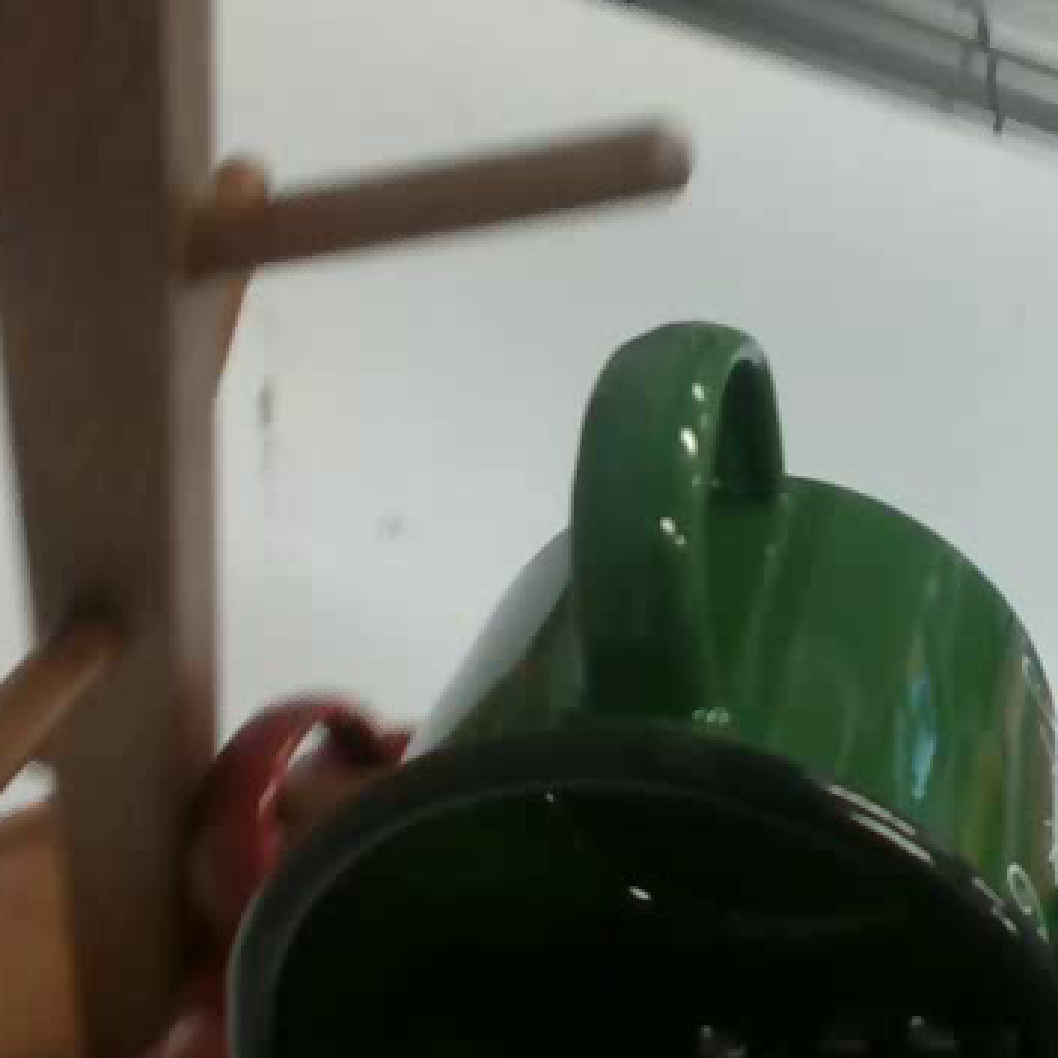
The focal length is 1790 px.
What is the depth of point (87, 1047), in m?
0.40
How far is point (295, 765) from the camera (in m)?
0.33
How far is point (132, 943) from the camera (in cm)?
35.3
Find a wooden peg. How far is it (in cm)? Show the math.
Position in the image: (637, 161)
Endpoints: (190, 240), (688, 157)
Span in pixels = sqrt((688 - 190)**2 + (240 - 157)**2) = 505 px
Actual span ~ 6.1 cm
Distance = focal length * actual span / span in pixels = 1790 * 6.1 / 505 = 21.6 cm
